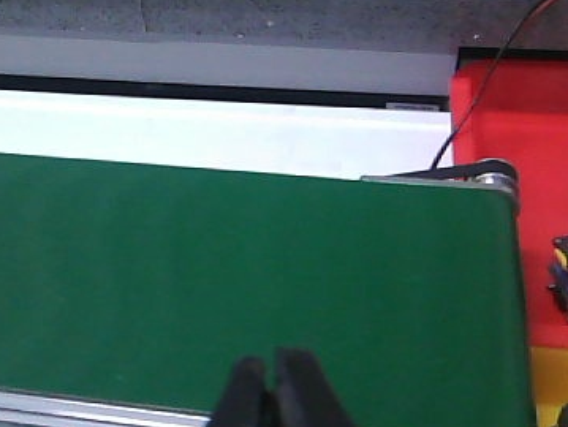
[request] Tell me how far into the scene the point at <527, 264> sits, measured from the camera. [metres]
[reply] roughly 0.447 metres
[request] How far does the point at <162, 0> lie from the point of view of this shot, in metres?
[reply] roughly 0.533 metres
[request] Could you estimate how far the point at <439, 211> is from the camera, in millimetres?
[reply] roughly 382 millimetres
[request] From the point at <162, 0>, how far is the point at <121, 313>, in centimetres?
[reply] roughly 27.2 centimetres
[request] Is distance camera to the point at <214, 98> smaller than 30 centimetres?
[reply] no
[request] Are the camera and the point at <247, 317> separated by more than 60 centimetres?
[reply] no
